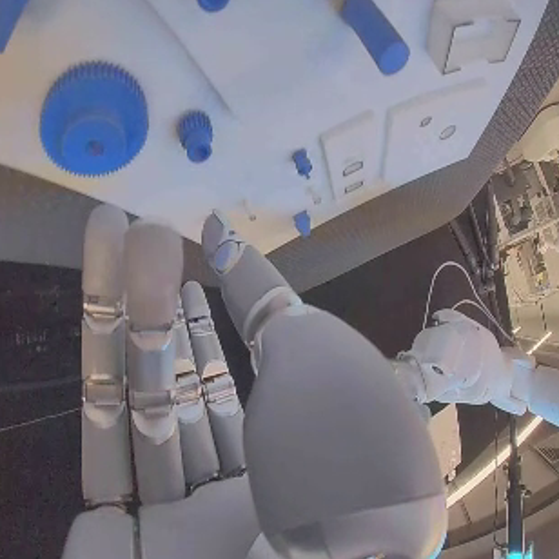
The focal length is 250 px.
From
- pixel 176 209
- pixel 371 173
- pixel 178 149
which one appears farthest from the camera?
pixel 371 173

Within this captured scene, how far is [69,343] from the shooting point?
20.25 inches

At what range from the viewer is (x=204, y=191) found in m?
0.21

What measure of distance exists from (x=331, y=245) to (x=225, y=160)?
330mm

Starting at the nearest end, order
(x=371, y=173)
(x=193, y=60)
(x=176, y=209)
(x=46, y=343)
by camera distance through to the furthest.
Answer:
(x=193, y=60), (x=176, y=209), (x=371, y=173), (x=46, y=343)

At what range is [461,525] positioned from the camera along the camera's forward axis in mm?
1859

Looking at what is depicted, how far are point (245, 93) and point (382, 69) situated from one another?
75mm

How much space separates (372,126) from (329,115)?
0.05m

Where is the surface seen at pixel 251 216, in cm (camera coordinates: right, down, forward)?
(-3.1, -5.7, 27.6)

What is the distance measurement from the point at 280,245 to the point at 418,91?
0.876 feet

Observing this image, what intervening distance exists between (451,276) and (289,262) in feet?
1.90

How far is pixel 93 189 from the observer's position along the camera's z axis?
5.82 inches

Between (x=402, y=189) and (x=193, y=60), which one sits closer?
(x=193, y=60)

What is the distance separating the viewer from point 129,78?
0.328 feet

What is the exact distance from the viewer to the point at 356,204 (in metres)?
0.35

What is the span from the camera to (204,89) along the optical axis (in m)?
0.13

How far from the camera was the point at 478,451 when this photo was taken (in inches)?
35.56

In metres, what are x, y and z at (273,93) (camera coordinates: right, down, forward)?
(-0.003, -0.093, 0.138)

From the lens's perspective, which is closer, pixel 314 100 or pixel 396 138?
pixel 314 100

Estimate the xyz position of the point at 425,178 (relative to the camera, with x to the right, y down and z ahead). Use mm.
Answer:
(226, -132, 340)

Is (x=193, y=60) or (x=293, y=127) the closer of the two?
(x=193, y=60)

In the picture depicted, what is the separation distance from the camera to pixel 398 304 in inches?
29.87

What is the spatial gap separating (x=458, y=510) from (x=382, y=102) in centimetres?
363.7
